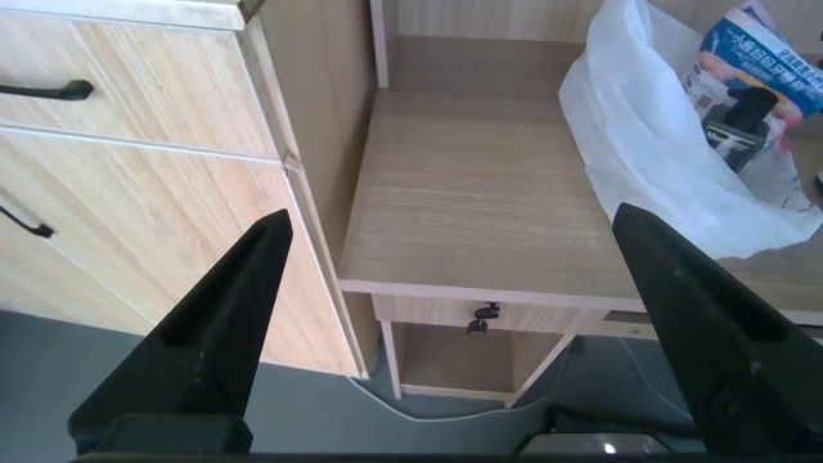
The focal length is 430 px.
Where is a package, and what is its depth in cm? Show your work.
Location: (656, 169)
Edge pixels: (588, 38), (750, 255)
Size in the image = sqrt((750 - 588)^2 + (255 - 38)^2) = 271 px
Real size ≈ 30.6 cm
Distance = focal length * real size / size in the image = 430 * 30.6 / 271 = 48.6 cm
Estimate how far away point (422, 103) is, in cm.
61.8
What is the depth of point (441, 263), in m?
0.469
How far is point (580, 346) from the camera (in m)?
1.141
